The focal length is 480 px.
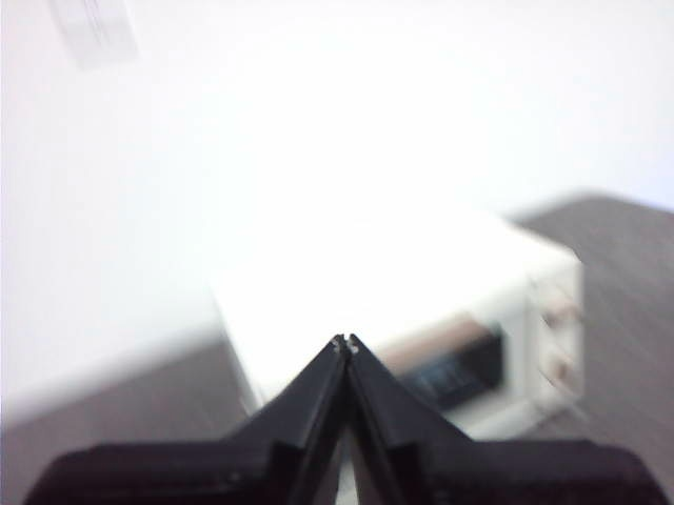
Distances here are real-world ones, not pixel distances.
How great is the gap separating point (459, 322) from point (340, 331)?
0.116 metres

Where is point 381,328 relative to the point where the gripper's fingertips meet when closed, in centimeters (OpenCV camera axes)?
(3.4, 4.2, 32.8)

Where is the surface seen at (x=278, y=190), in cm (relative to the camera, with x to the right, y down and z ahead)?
(-11.6, -10.9, 83.5)

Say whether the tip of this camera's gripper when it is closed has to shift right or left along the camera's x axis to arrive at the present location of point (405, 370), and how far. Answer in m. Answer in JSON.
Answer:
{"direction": "right", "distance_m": 0.053}

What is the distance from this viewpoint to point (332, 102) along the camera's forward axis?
32.72 inches

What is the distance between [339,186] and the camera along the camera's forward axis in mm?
887

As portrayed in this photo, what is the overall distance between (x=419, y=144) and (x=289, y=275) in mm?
477

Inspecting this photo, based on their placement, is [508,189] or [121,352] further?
[508,189]

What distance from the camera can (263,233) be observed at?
0.846m

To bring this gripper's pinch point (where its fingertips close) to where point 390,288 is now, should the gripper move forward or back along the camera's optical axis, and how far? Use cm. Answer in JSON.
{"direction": "forward", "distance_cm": 39.3}

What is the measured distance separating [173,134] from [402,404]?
2.389ft

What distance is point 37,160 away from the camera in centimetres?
66.5

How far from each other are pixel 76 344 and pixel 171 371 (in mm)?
151

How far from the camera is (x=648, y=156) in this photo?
1.256m

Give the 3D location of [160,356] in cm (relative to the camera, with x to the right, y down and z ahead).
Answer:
(-32.0, 17.9, 83.2)

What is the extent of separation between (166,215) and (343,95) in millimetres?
362

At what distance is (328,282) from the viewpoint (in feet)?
1.809

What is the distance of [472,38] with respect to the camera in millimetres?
916

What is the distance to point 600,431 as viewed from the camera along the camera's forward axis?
0.561 m

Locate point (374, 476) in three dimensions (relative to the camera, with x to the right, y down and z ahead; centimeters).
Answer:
(0.5, 4.0, 8.7)

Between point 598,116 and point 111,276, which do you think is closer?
point 111,276

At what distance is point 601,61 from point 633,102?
0.165 m

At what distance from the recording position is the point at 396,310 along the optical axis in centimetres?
47.5

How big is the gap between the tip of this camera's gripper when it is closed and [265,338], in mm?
355

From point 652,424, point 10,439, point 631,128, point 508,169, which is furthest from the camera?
point 631,128

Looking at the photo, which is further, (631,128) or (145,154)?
(631,128)

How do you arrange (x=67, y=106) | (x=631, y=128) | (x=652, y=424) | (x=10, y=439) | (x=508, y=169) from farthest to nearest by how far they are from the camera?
(x=631, y=128)
(x=508, y=169)
(x=10, y=439)
(x=67, y=106)
(x=652, y=424)
